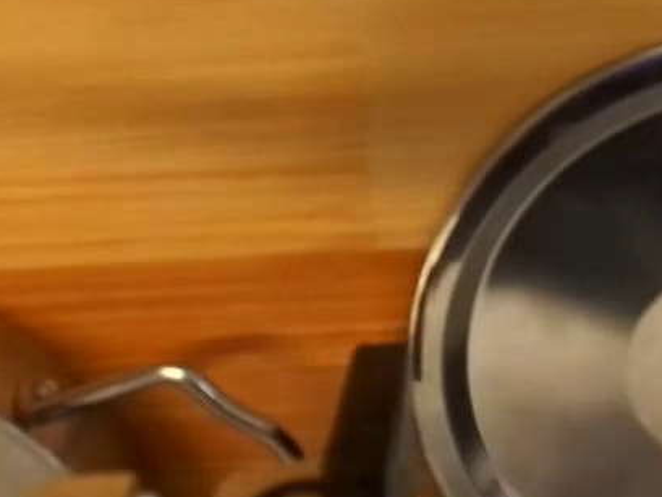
Who's farther from the camera here, the point at column 379, row 460 or the point at column 500, row 373?
=> point at column 500, row 373
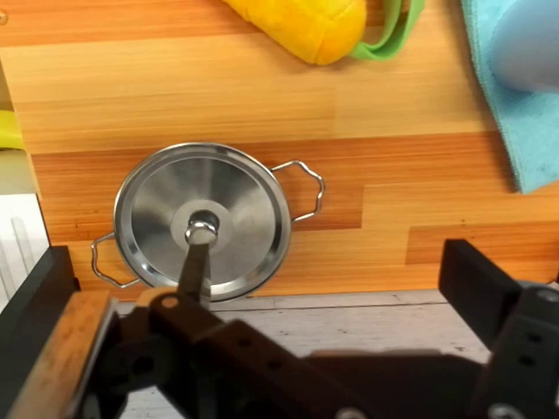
Who's farther from the camera here, the point at column 4, row 360 or the point at column 412, row 290?
=> point at column 412, row 290
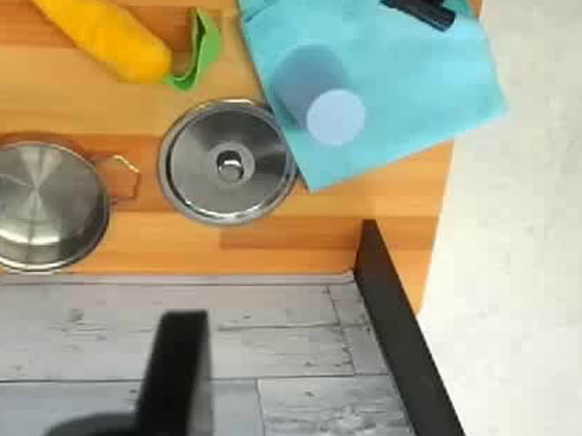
Who's farther from the camera here, the point at column 411, row 358 or the point at column 358, row 198?
=> point at column 358, row 198
